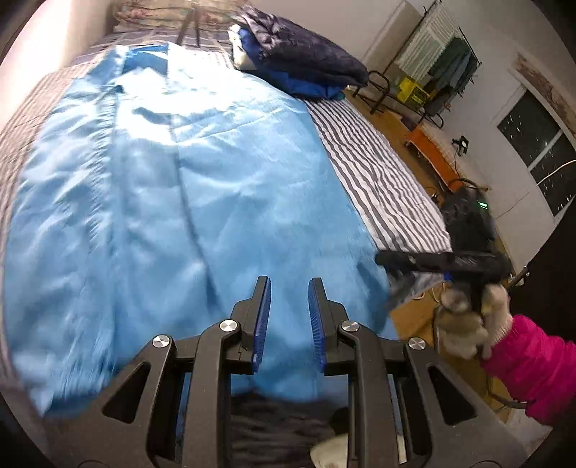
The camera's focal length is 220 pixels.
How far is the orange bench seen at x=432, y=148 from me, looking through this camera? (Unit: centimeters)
140.3
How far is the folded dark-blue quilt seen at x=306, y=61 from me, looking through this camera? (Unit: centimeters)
35.8
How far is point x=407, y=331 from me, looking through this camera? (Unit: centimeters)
63.0
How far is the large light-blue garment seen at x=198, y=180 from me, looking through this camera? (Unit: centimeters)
22.4
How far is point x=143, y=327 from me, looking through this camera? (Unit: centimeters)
12.9
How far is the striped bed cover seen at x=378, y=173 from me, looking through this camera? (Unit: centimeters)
40.1
